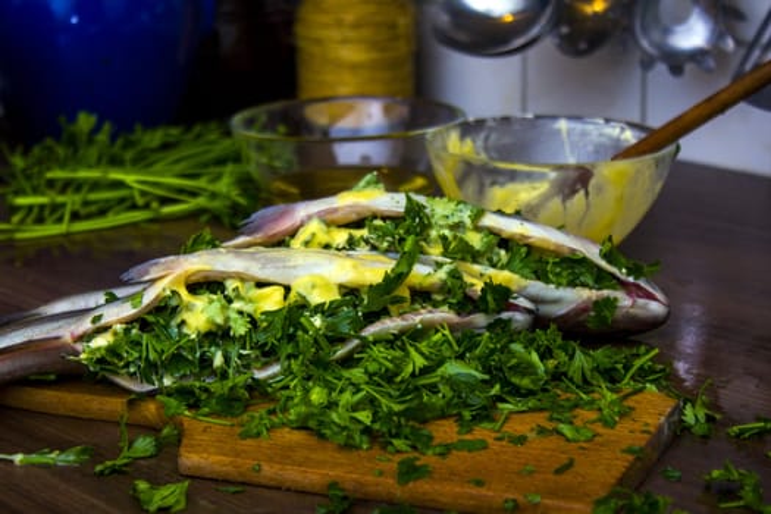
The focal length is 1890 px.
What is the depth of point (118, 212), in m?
1.34
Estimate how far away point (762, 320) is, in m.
1.11
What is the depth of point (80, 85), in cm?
148.7
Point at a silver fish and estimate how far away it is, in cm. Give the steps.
Position in the image: (502, 225)
Edge pixels: (256, 212), (665, 304)
Size in pixels = sqrt((665 - 256)^2 + (304 - 212)^2) = 419 px
True size ≈ 23.6 cm
Distance from the camera = focal length * true size / size in pixels = 1890 * 23.6 / 419 = 106.5 cm
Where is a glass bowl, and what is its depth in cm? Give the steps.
Position in the image: (552, 169)
Edge pixels: (429, 151), (661, 187)
Size in pixels = sqrt((661 - 429)^2 + (187 - 151)^2) = 235 px
True size ≈ 14.4 cm
Distance from the camera = focal length * true size / size in pixels = 1890 * 14.4 / 235 = 115.8 cm
